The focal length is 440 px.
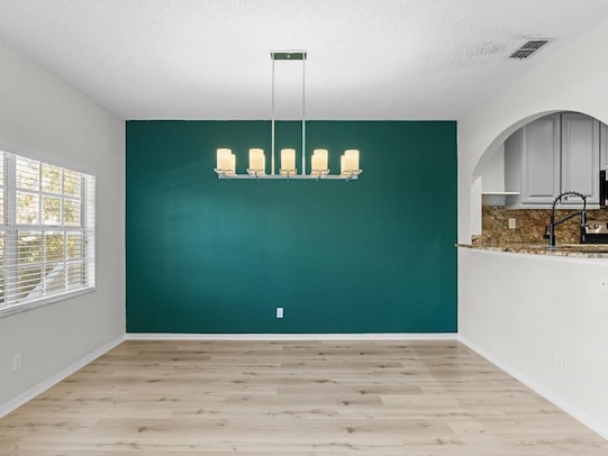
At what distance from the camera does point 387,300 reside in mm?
5212

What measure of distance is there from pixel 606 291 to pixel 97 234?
435cm

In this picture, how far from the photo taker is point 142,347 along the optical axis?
15.7ft

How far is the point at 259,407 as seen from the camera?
3225 mm

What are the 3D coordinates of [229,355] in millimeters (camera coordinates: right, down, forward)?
(-772, 1322, 4531)

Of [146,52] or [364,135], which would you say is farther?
[364,135]

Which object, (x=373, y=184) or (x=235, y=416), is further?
(x=373, y=184)

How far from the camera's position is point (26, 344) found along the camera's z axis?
10.7 feet

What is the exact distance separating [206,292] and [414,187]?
2.77m

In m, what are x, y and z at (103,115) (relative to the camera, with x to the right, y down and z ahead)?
(-2.13, -1.21, 4.59)

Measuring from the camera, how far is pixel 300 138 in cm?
520

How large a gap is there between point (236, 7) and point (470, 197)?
334cm

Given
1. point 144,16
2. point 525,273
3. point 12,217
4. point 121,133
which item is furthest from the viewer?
point 121,133

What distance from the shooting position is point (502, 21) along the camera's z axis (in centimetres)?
277

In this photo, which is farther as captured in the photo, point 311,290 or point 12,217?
point 311,290

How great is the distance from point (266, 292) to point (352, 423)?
2399 millimetres

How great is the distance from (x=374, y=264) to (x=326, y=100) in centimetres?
200

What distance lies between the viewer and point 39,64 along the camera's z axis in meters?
3.39

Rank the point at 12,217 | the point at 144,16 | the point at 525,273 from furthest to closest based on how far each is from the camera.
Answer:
the point at 525,273
the point at 12,217
the point at 144,16

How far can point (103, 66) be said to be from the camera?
3.45m

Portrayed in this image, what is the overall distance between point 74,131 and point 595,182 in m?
5.18

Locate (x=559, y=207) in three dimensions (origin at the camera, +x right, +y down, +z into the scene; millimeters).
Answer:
(2795, -230, 4857)

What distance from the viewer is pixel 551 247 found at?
3.54m
